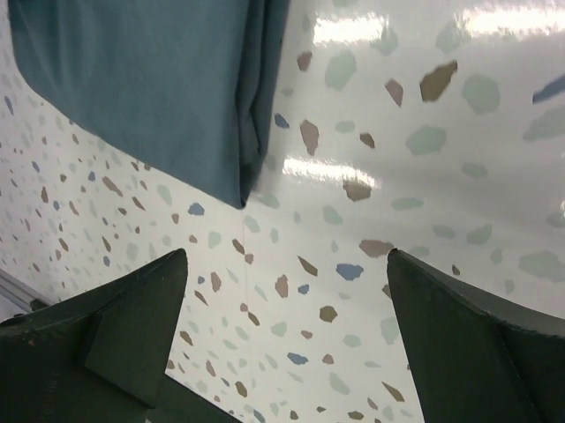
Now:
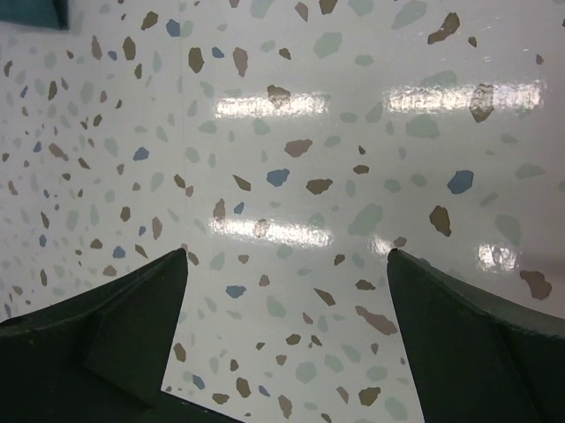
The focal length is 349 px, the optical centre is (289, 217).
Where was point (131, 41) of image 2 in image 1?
hidden
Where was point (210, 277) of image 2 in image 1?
[271, 339]
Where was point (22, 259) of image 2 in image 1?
[90, 271]
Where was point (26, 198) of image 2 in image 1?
[86, 220]
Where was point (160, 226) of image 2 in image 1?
[219, 282]
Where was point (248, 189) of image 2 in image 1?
[314, 273]
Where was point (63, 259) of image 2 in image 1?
hidden
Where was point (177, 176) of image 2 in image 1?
[235, 241]
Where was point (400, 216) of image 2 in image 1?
hidden
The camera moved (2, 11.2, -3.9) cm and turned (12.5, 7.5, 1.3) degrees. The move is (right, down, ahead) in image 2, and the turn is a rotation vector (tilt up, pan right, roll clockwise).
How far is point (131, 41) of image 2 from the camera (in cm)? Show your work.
Match in image 1: hidden, so can't triangulate
Depth by eye ≈ 28.8 cm
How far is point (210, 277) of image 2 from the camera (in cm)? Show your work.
Match in image 1: (271, 339)
Lens distortion: small
With the camera's turn undone = (271, 339) rotated by (-12.5, -7.5, -1.3) degrees = (224, 437)
Parallax in y = 437 − 277 = 160 px
Pixels from centre = 437 − 217 = 220 px
Depth = (focal length × move down − pixels from centre × move ahead) ÷ parallax = (349 × 11.2 − 220 × (-3.9)) ÷ 160 = (3908.8 − (-858)) ÷ 160 = 4766.8 ÷ 160 = 29.8 cm
